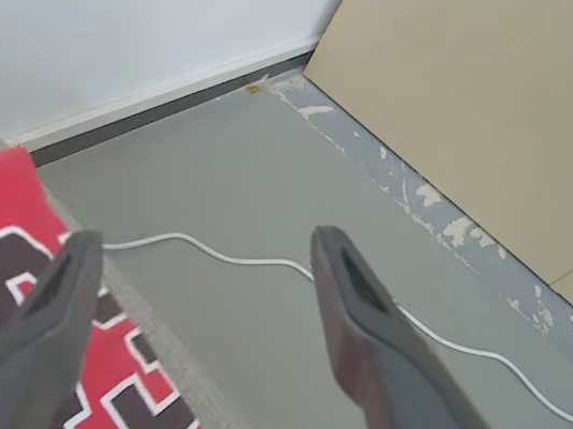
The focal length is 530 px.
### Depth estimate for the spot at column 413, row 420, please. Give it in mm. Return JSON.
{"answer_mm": 68}

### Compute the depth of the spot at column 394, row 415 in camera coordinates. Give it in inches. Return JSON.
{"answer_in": 2.8}

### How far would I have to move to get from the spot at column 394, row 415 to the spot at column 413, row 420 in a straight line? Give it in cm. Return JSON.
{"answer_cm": 0.3}

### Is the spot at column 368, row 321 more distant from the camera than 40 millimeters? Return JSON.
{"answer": true}

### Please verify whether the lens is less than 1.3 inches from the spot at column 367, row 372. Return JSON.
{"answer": false}

